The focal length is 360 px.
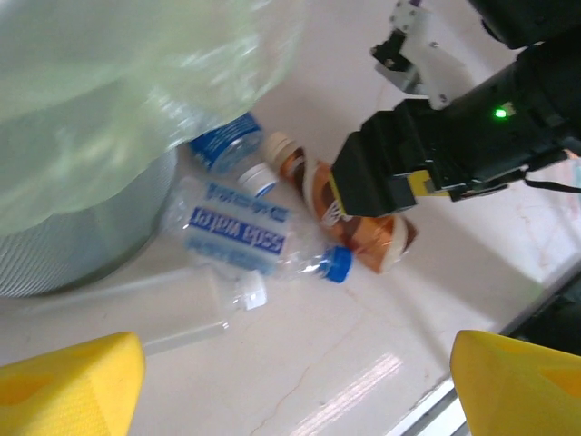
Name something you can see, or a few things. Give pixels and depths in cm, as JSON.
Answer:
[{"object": "brown bottle", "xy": [368, 232], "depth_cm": 31.0}]

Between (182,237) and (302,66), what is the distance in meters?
0.248

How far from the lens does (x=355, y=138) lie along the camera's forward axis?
24.0 centimetres

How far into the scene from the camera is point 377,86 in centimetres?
42.4

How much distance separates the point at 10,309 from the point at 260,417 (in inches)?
8.32

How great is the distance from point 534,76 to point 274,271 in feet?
0.698

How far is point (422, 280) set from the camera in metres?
0.367

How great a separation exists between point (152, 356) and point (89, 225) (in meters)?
0.156

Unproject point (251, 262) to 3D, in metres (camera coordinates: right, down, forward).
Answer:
(-0.031, 0.037, 0.288)

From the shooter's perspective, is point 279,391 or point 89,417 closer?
point 89,417

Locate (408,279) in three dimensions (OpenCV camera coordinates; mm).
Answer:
(120, 63, 364)

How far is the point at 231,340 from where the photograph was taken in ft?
1.020

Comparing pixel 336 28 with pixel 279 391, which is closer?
pixel 279 391

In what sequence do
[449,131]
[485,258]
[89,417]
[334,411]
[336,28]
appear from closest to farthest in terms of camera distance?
[89,417]
[449,131]
[334,411]
[485,258]
[336,28]

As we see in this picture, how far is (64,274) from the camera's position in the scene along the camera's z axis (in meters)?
0.236

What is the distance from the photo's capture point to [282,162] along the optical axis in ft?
1.109

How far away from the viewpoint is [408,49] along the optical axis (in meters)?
0.237

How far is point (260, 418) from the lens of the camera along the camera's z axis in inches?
11.78
